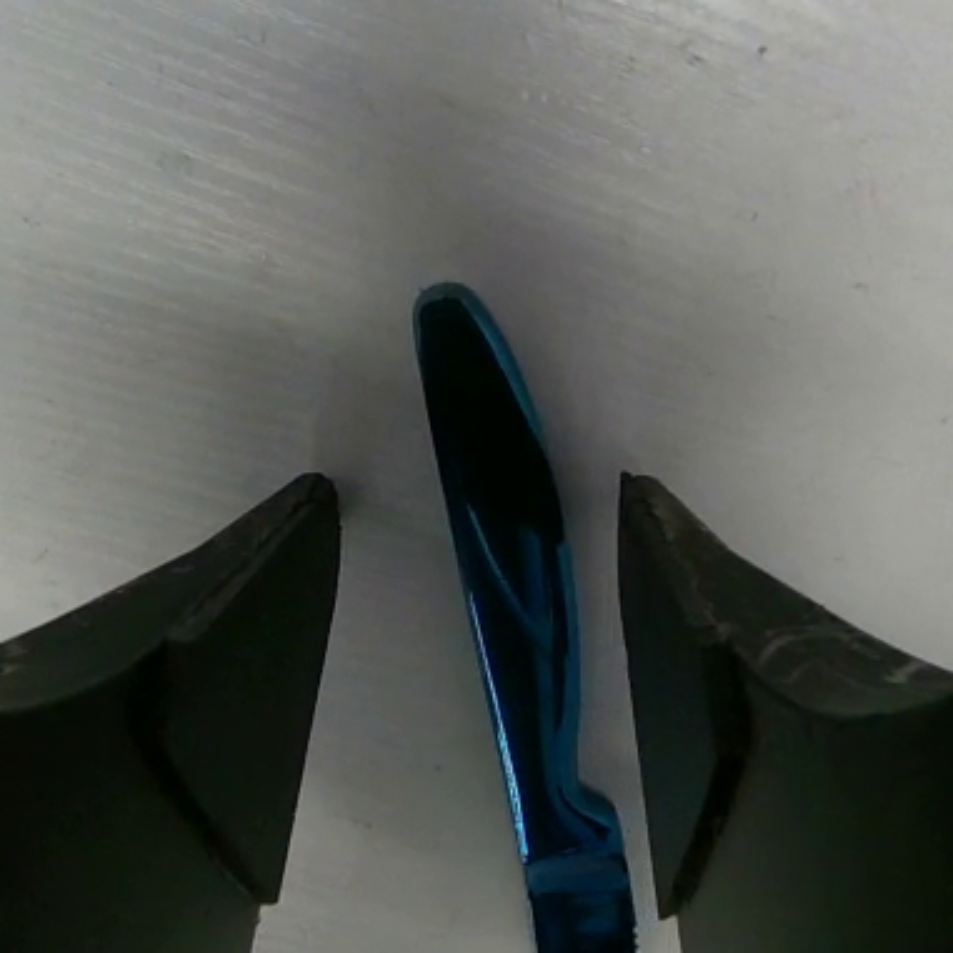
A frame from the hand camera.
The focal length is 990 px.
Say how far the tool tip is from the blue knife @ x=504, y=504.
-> 0.5 centimetres
